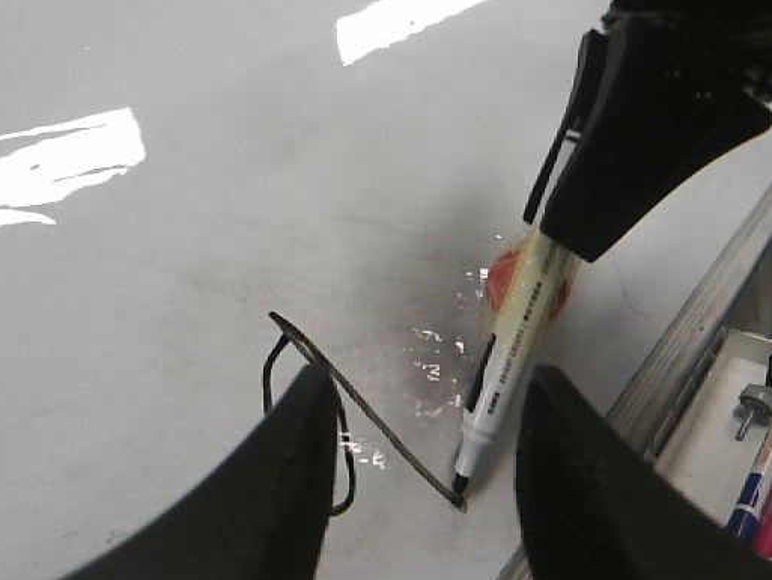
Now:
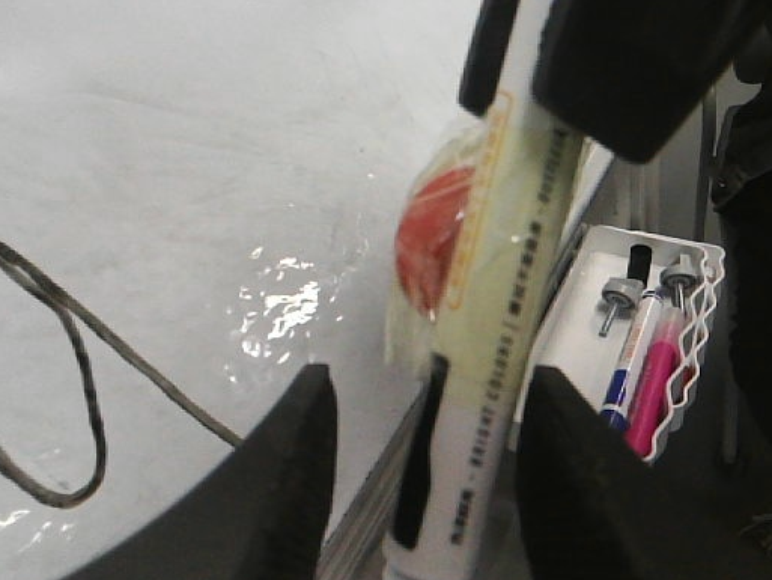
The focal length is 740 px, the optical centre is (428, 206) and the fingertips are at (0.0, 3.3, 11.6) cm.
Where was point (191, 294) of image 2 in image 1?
[408, 371]
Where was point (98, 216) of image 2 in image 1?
[350, 309]
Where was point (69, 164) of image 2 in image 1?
[333, 271]
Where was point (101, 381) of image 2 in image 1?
[352, 430]
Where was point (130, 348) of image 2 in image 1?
[370, 408]
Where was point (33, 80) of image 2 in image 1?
[310, 210]
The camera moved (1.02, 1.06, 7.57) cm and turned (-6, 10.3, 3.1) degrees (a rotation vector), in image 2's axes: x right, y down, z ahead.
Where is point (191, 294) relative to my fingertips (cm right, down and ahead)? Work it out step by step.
Match in image 1: (408, 371)
Lens distortion: small
Corrected for the turn = (408, 371) rotated by (6, -10.3, -3.1) degrees = (281, 298)
Parallax in x = 281 − 191 = 90 px
Pixels from centre = 281 − 428 = -147 px
Depth = (focal length × move right − pixels from centre × move ahead) / parallax = (740 × 1.02 − (-147) × 7.57) / 90 = (754.8 − (-1112.79)) / 90 = 1867.59 / 90 = 20.8 cm
Right of the camera = (x − centre x) × depth / focal length = (191 − 428) × 20.8 / 740 = -6.7 cm
Down from the camera = (y − centre y) × depth / focal length = (294 − 206) × 20.8 / 740 = 2.5 cm
From the fingertips = (right, down, depth) − fingertips = (-6.7, 2.5, 20.8) − (0.0, 3.3, 11.6) = (-6.7, -0.8, 9.2) cm
Would closing now pinch that exact spot? no
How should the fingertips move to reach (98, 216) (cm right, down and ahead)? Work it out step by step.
Match in image 1: (350, 309)
Lens distortion: small
Corrected for the turn = (350, 309) rotated by (6, -10.3, -3.1) degrees = (217, 241)
Parallax in x = 217 − 98 = 119 px
Pixels from centre = 217 − 428 = -211 px
Depth = (focal length × move right − pixels from centre × move ahead) / parallax = (740 × 1.02 − (-211) × 7.57) / 119 = (754.8 − (-1597.27)) / 119 = 2352.07 / 119 = 19.8 cm
Right of the camera = (x − centre x) × depth / focal length = (98 − 428) × 19.8 / 740 = -8.8 cm
Down from the camera = (y − centre y) × depth / focal length = (216 − 206) × 19.8 / 740 = 0.3 cm
From the fingertips = (right, down, depth) − fingertips = (-8.8, 0.3, 19.8) − (0.0, 3.3, 11.6) = (-8.8, -3.0, 8.2) cm
Would closing now pinch that exact spot? no
